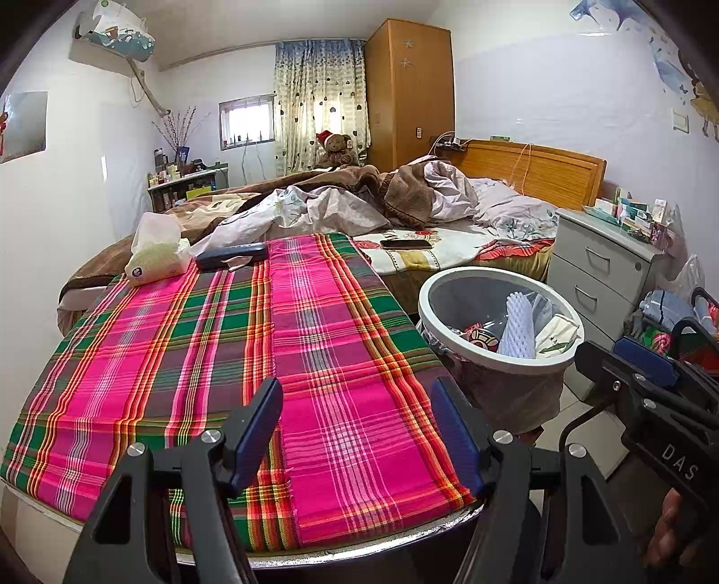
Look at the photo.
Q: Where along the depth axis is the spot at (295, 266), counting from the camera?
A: It's 0.46 m away.
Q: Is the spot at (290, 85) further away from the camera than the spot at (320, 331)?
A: Yes.
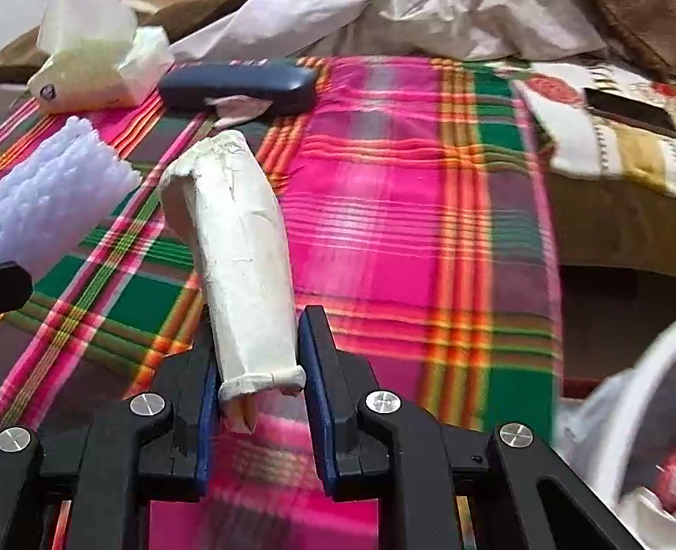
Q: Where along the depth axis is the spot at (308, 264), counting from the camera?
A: It's 0.23 m away.
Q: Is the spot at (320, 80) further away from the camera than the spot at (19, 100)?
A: No.
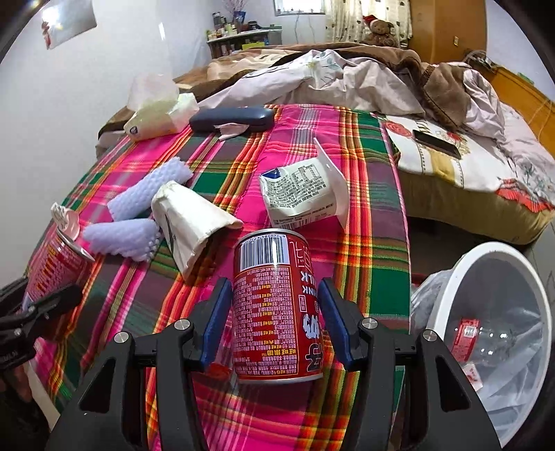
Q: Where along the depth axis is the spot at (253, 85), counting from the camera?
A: It's 0.45 m away.
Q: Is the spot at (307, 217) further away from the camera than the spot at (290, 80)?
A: No.
